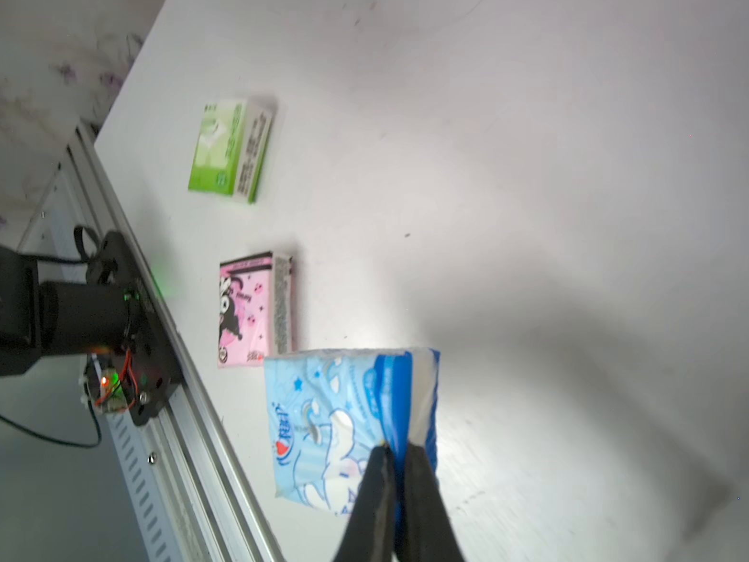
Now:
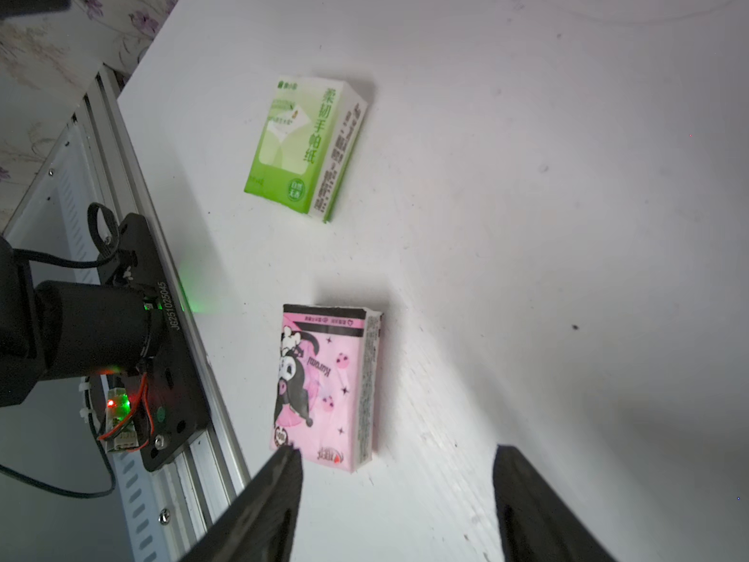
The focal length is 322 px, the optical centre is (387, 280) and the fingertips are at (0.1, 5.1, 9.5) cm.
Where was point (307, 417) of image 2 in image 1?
[238, 334]
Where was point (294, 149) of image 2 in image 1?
[218, 151]
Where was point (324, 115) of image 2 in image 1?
[236, 123]
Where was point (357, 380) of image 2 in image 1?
[270, 300]
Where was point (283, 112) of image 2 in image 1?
[209, 127]
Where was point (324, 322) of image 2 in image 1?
[245, 266]
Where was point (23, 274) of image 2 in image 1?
[30, 274]
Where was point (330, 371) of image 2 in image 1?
[251, 298]
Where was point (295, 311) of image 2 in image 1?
[227, 264]
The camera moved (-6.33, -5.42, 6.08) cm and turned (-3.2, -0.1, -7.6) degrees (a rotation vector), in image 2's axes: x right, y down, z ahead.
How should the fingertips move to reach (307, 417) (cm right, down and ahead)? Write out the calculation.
Same point in image 1: (238, 334)
Lens distortion: small
Corrected for the turn = (238, 334) rotated by (3.2, 0.1, 7.6) degrees = (235, 296)
Shift in y = 296 - 417 = -121 px
Pixels from centre = 296 - 280 = 16 px
Depth = (focal length * move down - pixels from centre * move ahead) / shift = (322 * (-5.42) - 16 * 6.08) / (-121) = (-1745.24 - 97.28) / (-121) = -1842.52 / (-121) = 15.2 cm
Right of the camera ~ -3.8 cm
Down from the camera ~ 6.1 cm
From the fingertips = (right, down, depth) - fingertips = (-3.8, 6.1, 15.2) - (0.1, 5.1, 9.5) = (-3.9, 1.0, 5.7) cm
Is that point where the fingertips would close? no
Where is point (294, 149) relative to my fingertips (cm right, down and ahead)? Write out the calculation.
Same point in image 1: (218, 151)
Lens distortion: small
Corrected for the turn = (218, 151) rotated by (3.2, 0.1, 7.6) degrees = (234, 108)
Shift in x = 234 - 294 = -60 px
Pixels from centre = 234 - 387 = -153 px
Depth = (focal length * move right - pixels from centre * move ahead) / shift = (322 * (-6.33) - (-153) * 6.08) / (-60) = (-2038.26 - (-930.24)) / (-60) = -1108.02 / (-60) = 18.5 cm
Right of the camera ~ -5.4 cm
Down from the camera ~ -7.1 cm
From the fingertips = (right, down, depth) - fingertips = (-5.4, -7.1, 18.5) - (0.1, 5.1, 9.5) = (-5.5, -12.2, 9.0) cm
Is that point where the fingertips would close? no
